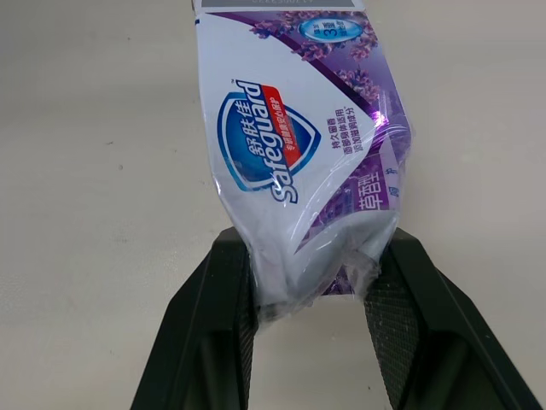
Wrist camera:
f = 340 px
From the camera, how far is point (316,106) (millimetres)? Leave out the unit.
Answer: 88
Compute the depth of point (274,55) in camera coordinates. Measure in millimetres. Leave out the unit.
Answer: 94
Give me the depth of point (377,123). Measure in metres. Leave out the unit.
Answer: 0.086
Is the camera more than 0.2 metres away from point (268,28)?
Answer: No.
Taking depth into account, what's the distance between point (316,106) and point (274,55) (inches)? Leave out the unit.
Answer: 0.8
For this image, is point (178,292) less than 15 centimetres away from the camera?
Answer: Yes.
